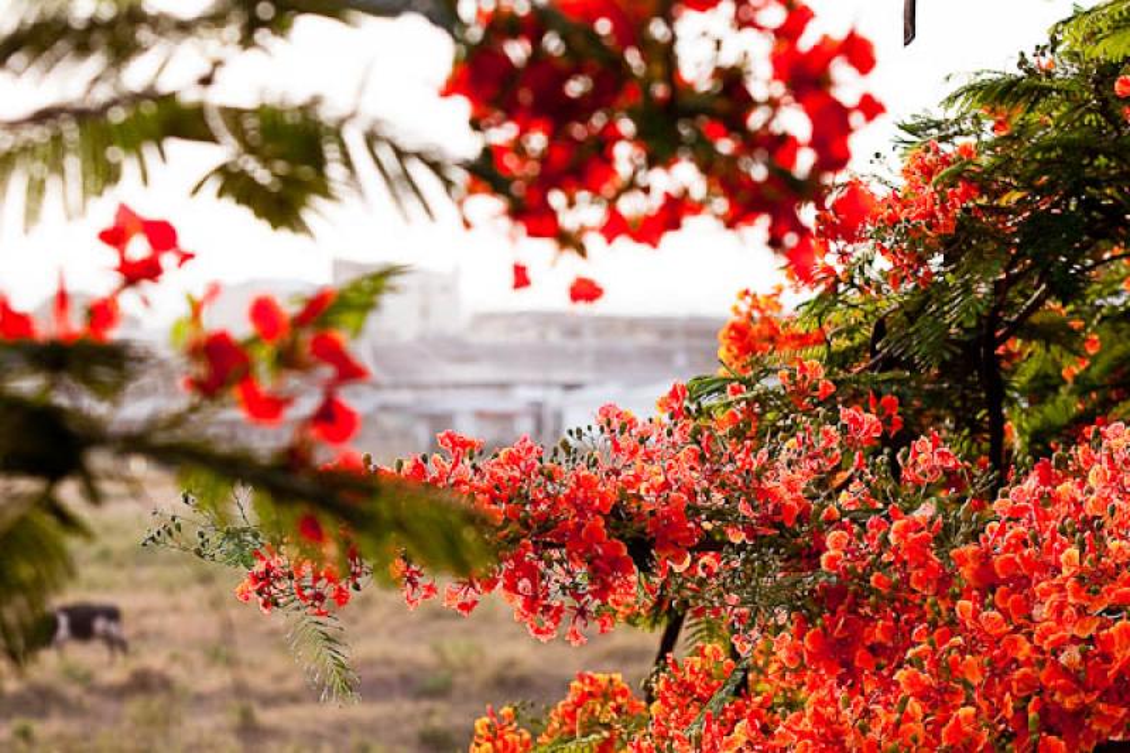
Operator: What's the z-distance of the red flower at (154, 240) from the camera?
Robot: Maybe 6 ft.
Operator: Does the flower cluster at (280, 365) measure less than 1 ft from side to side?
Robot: Yes.
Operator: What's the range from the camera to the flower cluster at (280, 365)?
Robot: 6 ft or so.
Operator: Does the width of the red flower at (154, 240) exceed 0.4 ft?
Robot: No.
